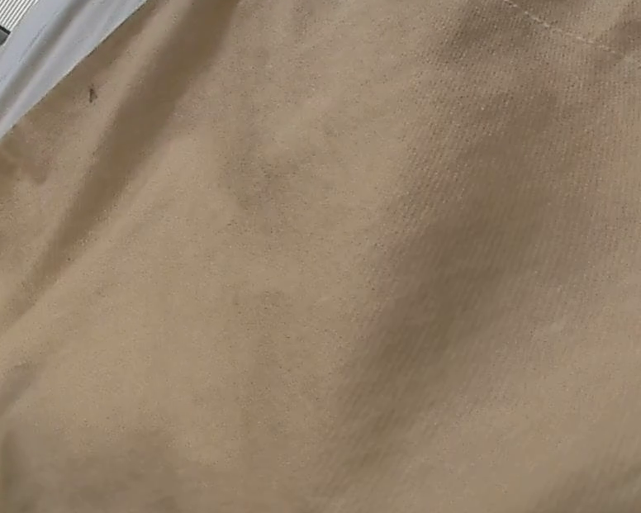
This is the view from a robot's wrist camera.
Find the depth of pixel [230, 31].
133 mm

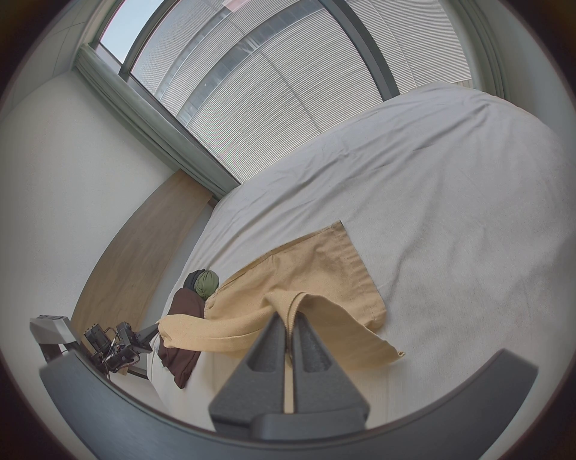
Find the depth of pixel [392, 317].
176 mm

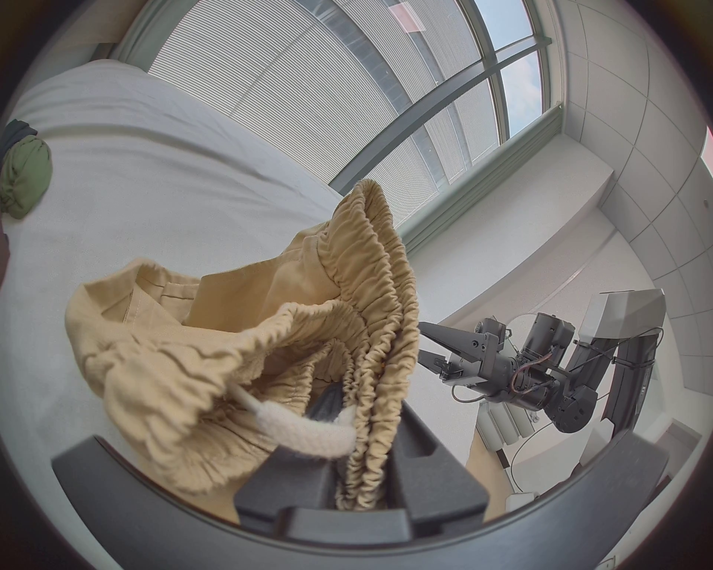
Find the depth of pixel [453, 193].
1504 mm

